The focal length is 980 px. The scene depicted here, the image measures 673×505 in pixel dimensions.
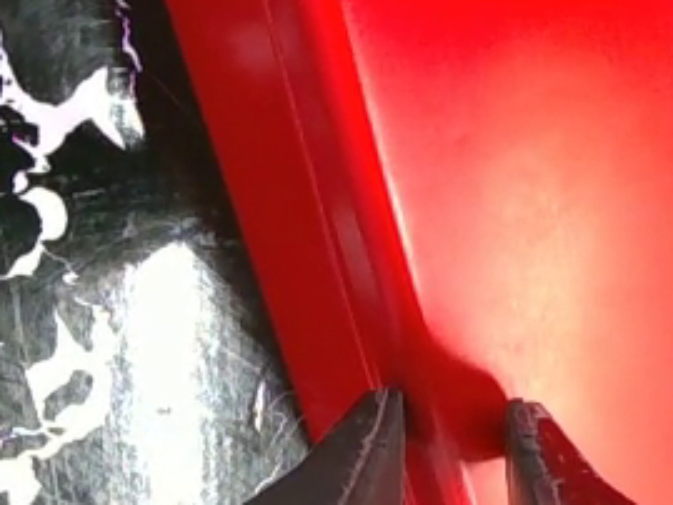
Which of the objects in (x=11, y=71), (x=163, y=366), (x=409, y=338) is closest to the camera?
(x=409, y=338)

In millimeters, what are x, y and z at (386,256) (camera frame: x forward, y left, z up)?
(138, -7, -1)

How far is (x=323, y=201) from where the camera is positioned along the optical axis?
14.6 cm

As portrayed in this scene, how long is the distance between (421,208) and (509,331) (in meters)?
0.025

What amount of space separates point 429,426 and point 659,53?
0.067 meters

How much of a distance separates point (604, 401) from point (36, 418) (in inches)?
4.21

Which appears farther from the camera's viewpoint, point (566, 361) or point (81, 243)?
point (81, 243)

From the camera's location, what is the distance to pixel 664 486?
0.169 meters

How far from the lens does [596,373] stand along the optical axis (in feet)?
0.511

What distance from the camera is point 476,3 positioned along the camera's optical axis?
133 mm

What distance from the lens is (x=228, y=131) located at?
0.169m

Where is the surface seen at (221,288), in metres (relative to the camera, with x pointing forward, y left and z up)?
(0.200, 0.023, -0.007)

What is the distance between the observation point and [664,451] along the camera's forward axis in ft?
0.546

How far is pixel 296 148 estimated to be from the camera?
0.147 m

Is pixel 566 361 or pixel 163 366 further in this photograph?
pixel 163 366

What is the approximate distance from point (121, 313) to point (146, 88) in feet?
0.141

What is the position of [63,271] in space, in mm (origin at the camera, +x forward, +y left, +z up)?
(186, 49, -4)

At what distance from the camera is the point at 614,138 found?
14.6 centimetres

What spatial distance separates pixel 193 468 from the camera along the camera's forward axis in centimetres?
20.9

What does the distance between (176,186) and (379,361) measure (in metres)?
0.060

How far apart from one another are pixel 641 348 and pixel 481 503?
0.123 ft

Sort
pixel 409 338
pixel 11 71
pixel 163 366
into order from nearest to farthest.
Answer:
pixel 409 338, pixel 11 71, pixel 163 366
